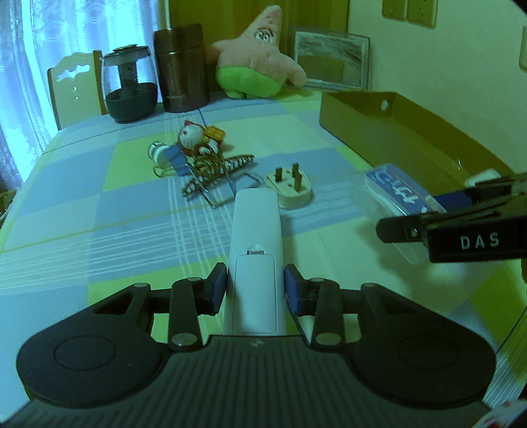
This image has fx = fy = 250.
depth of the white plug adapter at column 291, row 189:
0.264 m
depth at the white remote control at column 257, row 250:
0.164 m
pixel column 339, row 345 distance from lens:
0.057 m
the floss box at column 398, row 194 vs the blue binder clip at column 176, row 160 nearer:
the floss box
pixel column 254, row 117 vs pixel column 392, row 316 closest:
pixel column 392, row 316
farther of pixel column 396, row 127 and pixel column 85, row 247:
pixel column 396, row 127
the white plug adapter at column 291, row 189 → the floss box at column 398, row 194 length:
0.122 m
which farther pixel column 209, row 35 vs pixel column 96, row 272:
pixel column 209, row 35
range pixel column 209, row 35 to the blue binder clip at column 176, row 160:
0.390 m
